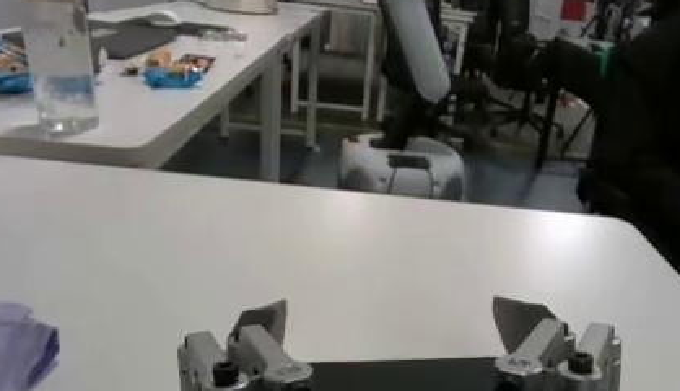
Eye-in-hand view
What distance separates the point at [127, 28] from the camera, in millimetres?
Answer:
1438 mm
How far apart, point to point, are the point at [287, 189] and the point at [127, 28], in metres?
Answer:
1.036 m
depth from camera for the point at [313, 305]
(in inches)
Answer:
16.1 in
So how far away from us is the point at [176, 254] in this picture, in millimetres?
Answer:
468 mm
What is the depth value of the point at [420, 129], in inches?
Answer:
103.6 in
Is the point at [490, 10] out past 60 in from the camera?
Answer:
Yes
